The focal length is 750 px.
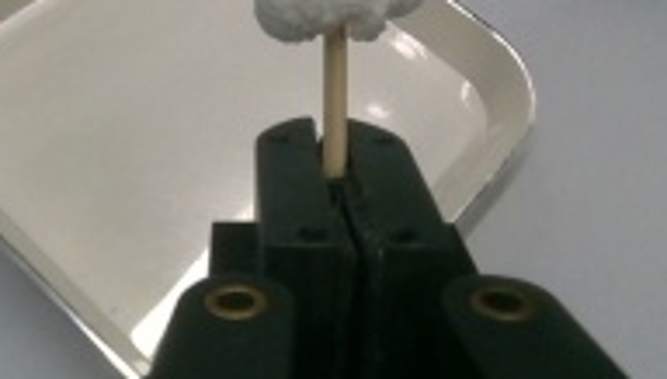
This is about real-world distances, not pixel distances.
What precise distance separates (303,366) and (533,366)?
0.03 m

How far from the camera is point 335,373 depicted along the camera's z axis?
0.08m

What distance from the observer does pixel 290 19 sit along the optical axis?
0.09 metres

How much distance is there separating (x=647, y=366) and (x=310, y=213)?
162mm

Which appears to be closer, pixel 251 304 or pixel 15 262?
pixel 251 304

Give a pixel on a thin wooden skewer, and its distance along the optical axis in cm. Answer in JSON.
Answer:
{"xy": [338, 78], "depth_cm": 9.7}

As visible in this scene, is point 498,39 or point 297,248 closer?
point 297,248

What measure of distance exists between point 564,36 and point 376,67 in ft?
0.24

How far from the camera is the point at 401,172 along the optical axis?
0.10 m

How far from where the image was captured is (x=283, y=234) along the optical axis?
0.08m

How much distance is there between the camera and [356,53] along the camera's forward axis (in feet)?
0.80

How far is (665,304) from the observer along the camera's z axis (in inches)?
8.90

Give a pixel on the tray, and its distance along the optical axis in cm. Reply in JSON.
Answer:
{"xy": [85, 140], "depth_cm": 20.6}

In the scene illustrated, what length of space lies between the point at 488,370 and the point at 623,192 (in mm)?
193

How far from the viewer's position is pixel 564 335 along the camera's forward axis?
0.230 feet

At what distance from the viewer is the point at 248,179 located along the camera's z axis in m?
0.21

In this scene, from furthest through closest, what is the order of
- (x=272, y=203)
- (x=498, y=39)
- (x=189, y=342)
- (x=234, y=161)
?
(x=498, y=39) → (x=234, y=161) → (x=272, y=203) → (x=189, y=342)

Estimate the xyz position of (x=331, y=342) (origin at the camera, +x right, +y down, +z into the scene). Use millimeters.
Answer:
(0, 16, 82)

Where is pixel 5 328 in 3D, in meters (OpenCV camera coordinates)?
(-0.081, 0.034, 0.180)
